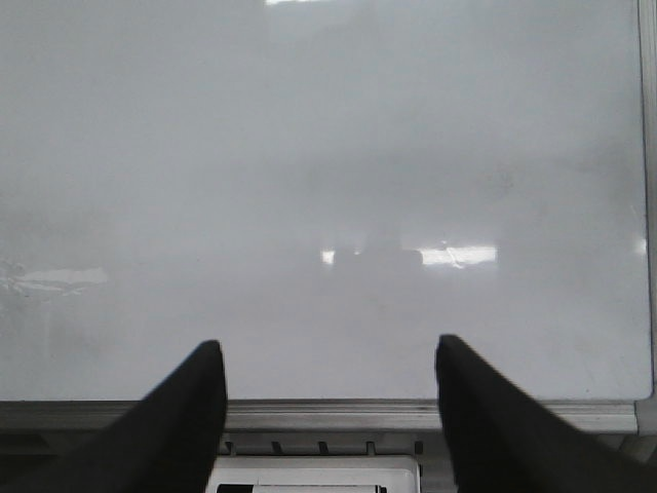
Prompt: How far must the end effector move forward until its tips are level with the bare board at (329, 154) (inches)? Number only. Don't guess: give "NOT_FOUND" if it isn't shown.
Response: 8.1

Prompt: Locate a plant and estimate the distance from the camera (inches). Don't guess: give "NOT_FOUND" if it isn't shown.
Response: NOT_FOUND

